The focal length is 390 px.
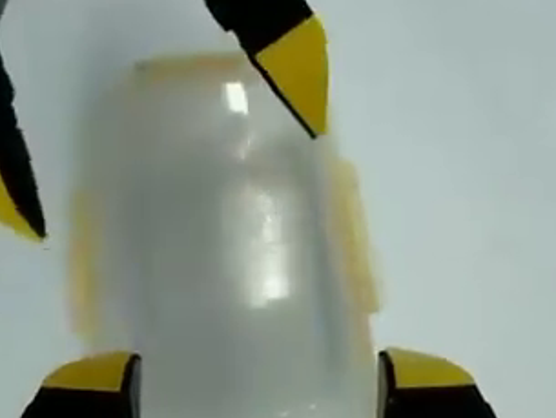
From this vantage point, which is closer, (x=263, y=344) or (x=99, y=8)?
(x=263, y=344)

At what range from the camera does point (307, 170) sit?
0.231m

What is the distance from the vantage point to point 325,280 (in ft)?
0.700

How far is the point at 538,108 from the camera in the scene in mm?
251

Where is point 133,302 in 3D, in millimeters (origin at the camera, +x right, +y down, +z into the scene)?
(-81, 55, 206)

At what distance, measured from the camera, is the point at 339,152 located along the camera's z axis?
235mm

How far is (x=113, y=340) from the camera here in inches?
7.86

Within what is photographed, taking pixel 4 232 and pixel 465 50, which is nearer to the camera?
pixel 4 232

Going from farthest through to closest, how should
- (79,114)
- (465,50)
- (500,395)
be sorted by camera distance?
(465,50) > (79,114) > (500,395)

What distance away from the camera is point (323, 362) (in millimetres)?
201

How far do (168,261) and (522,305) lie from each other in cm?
22.4

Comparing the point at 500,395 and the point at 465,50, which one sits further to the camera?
the point at 465,50

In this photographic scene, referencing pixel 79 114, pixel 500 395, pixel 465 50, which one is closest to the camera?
pixel 500 395

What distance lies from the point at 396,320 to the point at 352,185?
8.4 centimetres

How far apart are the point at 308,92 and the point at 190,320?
0.147 meters

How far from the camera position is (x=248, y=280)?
212 mm

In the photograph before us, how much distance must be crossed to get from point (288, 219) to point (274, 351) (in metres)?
0.075

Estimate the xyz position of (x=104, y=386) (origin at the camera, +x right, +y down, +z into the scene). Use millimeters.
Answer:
(-42, 46, 83)

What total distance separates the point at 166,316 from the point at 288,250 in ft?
0.257

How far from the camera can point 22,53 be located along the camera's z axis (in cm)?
25.4

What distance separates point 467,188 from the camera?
0.231m

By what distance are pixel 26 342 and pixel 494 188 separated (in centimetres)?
31.9

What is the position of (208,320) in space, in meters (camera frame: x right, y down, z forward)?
(-0.037, 0.062, 0.205)
